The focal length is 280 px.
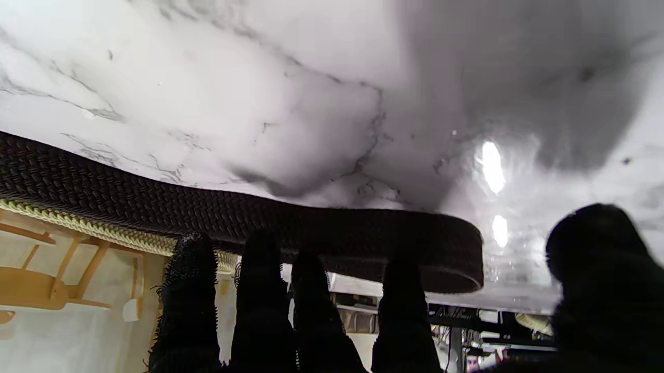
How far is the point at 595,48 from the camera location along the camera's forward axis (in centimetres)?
6.5

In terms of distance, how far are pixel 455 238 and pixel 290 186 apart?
0.307 feet

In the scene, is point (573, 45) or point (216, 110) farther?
point (216, 110)

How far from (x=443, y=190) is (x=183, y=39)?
12.6 centimetres

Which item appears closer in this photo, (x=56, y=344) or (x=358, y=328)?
(x=56, y=344)

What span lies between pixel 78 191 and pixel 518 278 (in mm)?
400

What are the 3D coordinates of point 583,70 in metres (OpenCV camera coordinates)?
(0.065, -0.030, 0.070)

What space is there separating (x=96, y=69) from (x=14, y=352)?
0.616m

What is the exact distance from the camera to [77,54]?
3.60 inches

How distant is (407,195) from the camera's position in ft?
0.509

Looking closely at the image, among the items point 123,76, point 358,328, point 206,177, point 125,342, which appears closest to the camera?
point 123,76

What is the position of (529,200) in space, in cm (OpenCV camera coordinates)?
(10.1, 0.5, 13.9)

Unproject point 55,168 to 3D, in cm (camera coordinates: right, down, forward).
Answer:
(-14.9, -1.2, 15.4)

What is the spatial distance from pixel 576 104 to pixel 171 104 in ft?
0.445

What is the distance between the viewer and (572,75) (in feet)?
0.237

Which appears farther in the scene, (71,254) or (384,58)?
(71,254)

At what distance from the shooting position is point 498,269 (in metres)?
0.286

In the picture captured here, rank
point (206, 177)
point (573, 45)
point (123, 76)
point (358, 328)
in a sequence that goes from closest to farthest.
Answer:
1. point (573, 45)
2. point (123, 76)
3. point (206, 177)
4. point (358, 328)

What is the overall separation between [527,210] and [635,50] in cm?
10.2

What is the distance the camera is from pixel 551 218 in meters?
0.154

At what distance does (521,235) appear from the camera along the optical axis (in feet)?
0.614

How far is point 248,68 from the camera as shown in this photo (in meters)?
0.087

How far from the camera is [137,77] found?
0.321 feet
